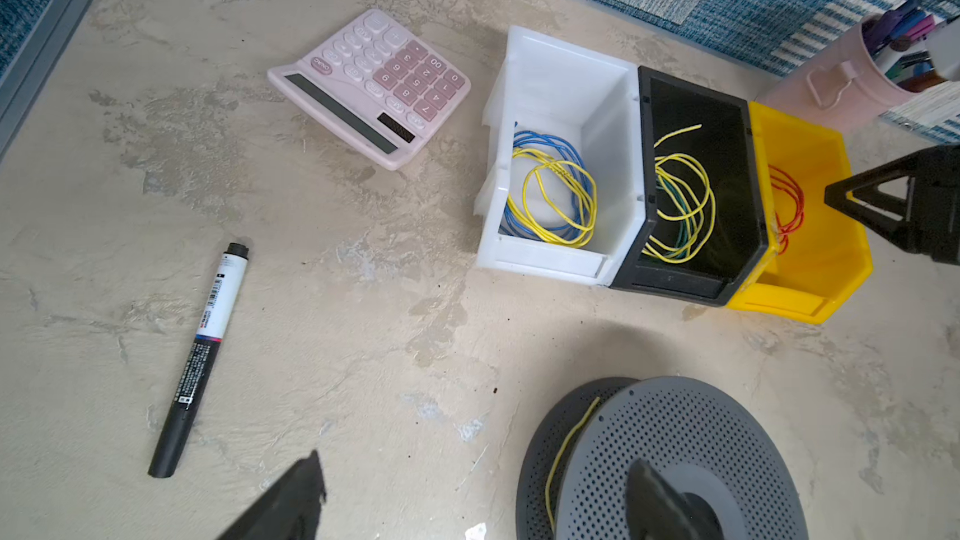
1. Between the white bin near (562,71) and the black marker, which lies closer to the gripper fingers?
black marker
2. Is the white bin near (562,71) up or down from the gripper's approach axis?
up
